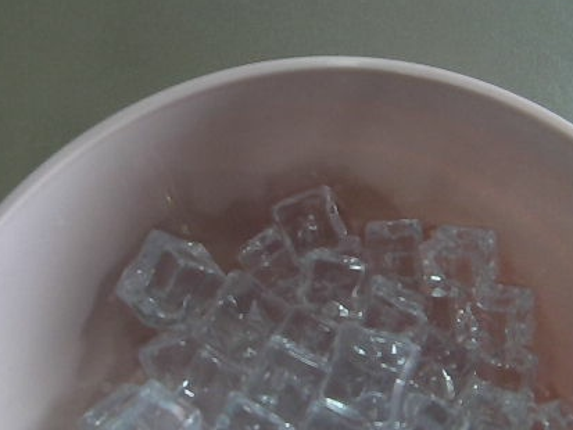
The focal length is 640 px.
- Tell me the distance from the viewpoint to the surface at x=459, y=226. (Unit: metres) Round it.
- Around 0.21 m
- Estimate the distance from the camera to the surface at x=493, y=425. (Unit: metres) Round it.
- Around 0.20 m
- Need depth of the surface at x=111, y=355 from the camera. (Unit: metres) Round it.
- Around 0.20 m
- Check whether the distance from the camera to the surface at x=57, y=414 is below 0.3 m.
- Yes
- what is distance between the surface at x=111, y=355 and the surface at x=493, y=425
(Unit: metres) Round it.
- Around 0.12 m
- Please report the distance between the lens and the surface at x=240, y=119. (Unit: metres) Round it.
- Around 0.17 m
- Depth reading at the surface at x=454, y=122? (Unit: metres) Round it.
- Around 0.17 m
